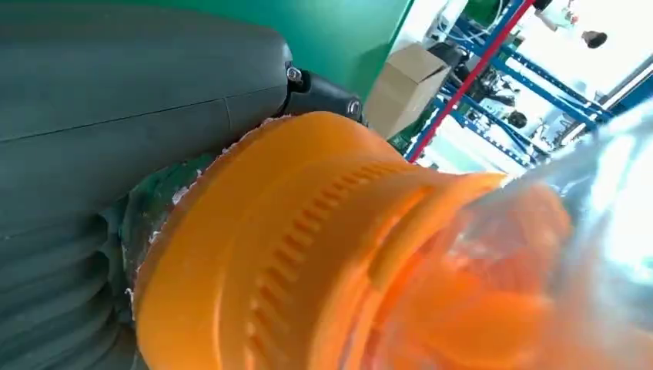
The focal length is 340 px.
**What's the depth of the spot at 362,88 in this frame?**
Estimated at 34.9 inches.

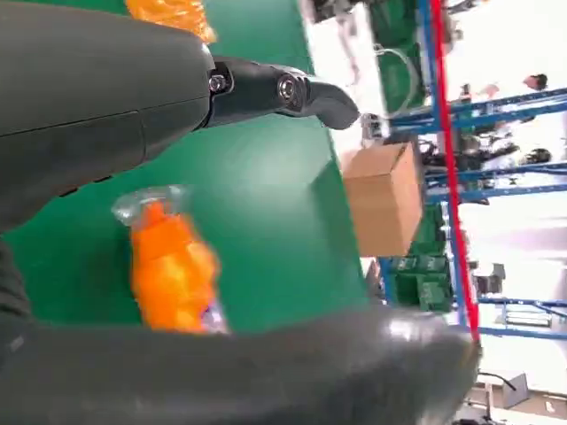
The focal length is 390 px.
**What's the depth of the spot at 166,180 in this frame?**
Estimated at 16.0 inches.

